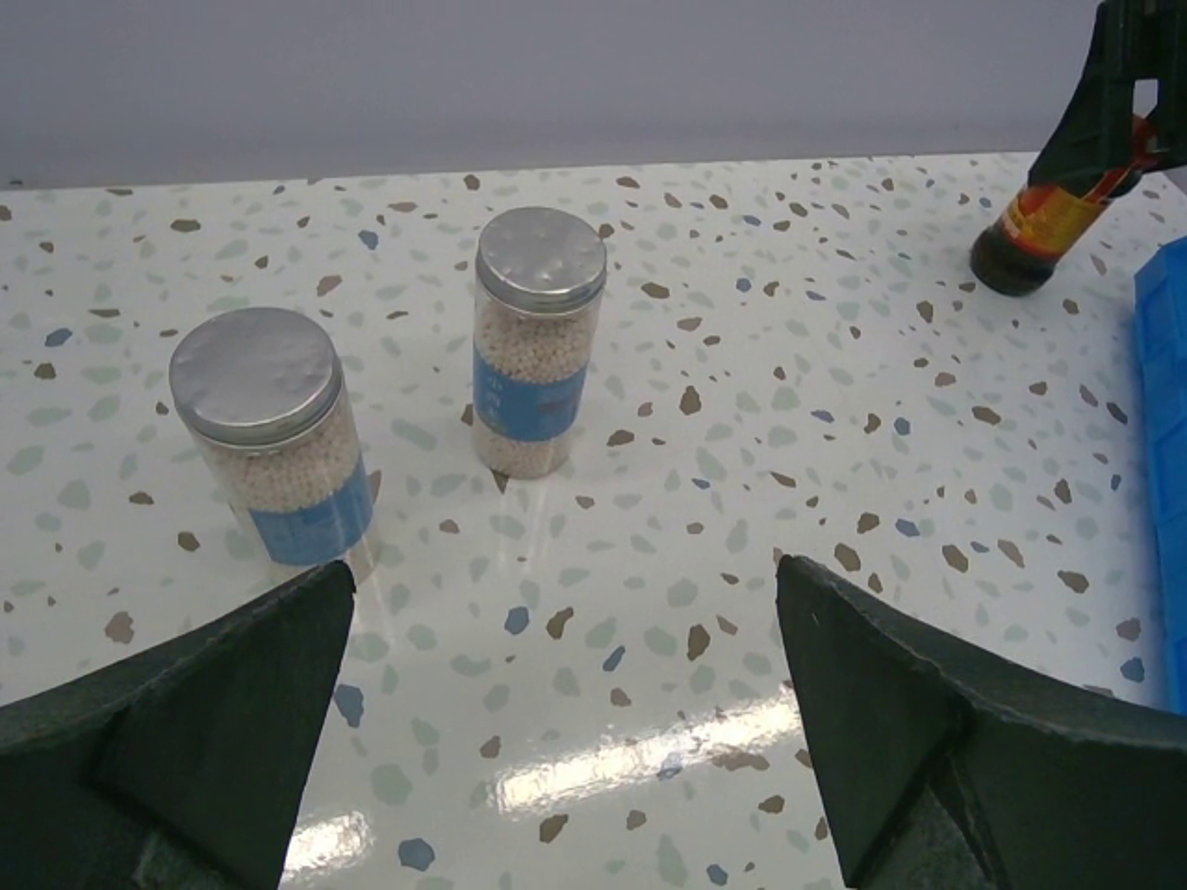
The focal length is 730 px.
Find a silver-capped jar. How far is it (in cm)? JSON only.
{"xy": [542, 258], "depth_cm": 31.3}
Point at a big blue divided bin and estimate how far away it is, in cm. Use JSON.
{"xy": [1160, 316], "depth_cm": 53.9}
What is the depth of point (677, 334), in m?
0.51
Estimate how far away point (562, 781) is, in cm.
33.5
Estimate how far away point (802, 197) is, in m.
0.63
